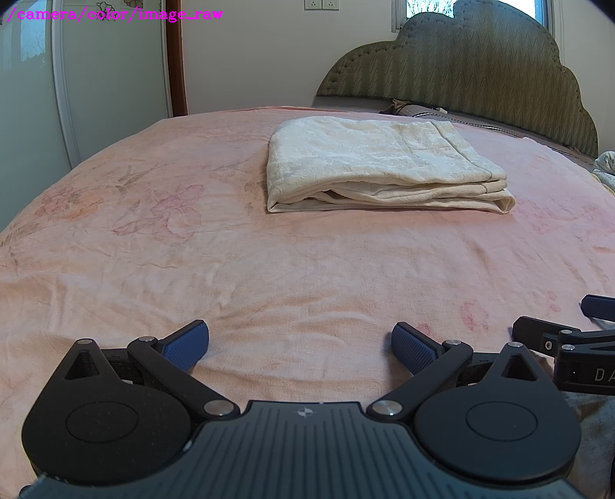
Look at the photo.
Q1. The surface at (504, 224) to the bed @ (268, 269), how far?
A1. Approx. 0.224 m

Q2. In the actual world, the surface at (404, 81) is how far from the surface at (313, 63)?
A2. Approx. 0.481 m

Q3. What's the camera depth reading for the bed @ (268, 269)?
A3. Approx. 0.175 m

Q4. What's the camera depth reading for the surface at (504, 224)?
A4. Approx. 0.230 m

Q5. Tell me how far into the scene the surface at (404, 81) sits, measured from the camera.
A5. Approx. 1.257 m

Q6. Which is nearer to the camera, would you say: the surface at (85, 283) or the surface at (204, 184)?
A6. The surface at (85, 283)

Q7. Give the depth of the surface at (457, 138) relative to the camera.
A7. Approx. 0.327 m

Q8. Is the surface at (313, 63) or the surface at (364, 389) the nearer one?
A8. The surface at (364, 389)

